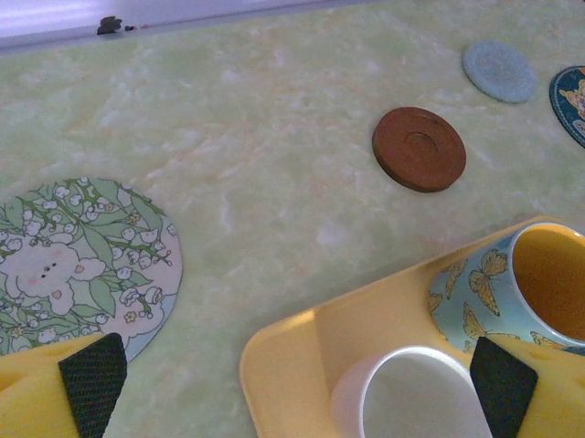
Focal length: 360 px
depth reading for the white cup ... 25.7 centimeters.
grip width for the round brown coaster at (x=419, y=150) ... 10.8 centimeters.
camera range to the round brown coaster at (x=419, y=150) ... 40.7 centimeters.
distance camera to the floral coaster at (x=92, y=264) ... 30.2 centimeters.
